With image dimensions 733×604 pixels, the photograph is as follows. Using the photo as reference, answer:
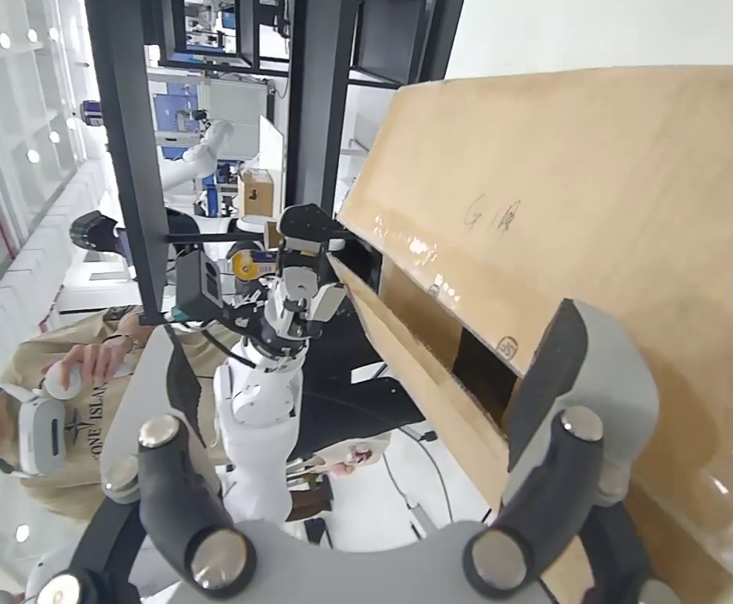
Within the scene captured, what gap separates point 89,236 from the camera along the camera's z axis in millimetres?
1500

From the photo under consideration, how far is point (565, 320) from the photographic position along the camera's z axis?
0.293 feet

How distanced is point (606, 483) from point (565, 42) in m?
0.387

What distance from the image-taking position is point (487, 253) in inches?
7.07

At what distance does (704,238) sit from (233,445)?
52.6cm

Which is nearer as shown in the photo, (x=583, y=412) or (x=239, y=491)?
(x=583, y=412)

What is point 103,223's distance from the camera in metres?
1.528

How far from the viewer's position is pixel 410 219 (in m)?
0.249

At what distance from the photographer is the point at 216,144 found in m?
1.505

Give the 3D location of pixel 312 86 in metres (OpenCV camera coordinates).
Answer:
(-0.116, -0.438, 0.756)

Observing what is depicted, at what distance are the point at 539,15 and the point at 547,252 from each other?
0.343 m

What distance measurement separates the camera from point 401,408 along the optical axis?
36.89 inches

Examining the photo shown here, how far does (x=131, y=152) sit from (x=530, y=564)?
2.376 ft

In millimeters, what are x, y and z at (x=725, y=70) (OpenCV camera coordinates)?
(108, -70, 99)

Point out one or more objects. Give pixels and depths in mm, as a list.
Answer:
- cardboard (629,188): 119 mm

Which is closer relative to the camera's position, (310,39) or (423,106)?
(423,106)

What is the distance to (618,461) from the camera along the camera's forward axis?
0.252 feet

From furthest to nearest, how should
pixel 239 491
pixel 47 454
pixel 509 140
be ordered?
pixel 47 454, pixel 239 491, pixel 509 140
